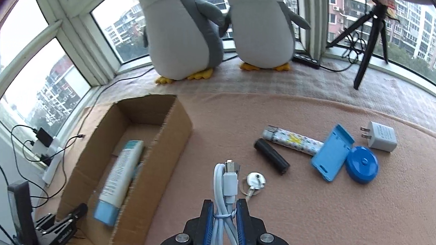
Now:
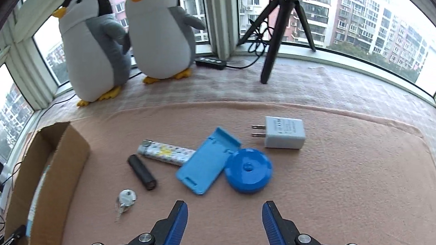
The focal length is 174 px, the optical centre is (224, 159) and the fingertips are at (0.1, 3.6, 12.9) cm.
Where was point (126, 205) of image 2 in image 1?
[256, 188]
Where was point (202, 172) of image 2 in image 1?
[330, 162]
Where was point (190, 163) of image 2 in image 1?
[322, 153]
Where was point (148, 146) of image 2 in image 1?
[275, 132]
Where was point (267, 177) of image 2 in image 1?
[376, 172]
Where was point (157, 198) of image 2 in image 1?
[289, 182]
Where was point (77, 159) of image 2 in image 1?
[181, 136]
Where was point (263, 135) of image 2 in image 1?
[368, 137]
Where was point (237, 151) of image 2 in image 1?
[354, 147]
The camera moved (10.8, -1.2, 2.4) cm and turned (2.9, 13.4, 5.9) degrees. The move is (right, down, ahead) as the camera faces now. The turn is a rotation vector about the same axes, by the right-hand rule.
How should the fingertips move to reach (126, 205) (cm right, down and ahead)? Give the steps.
Same point in image 1: (256, 188)
Lens distortion: too large to triangulate
Depth: about 17.5 cm
Right of the camera: about -11.4 cm
Down from the camera: about 5.3 cm
Offset = (right, down, depth) - fingertips = (-11.4, 5.3, 17.5) - (0.1, 3.6, 12.9) = (-11.5, 1.7, 4.6) cm
If I closed now, would that point be between the fingertips? no
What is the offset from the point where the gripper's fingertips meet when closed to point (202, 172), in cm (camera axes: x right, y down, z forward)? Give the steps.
Same point in image 1: (330, 162)
Lens distortion: too large to triangulate
Depth: about 18.6 cm
Right of the camera = (x - centre x) * depth / focal length = (202 - 224) * 18.6 / 174 = -2.4 cm
Down from the camera = (y - centre y) * depth / focal length = (172 - 159) * 18.6 / 174 = 1.4 cm
Offset = (right, down, depth) - fingertips = (-2.4, 1.4, 18.6) - (0.1, 3.6, 12.9) = (-2.5, -2.2, 5.7) cm
If I closed now, would that point be between the fingertips? no
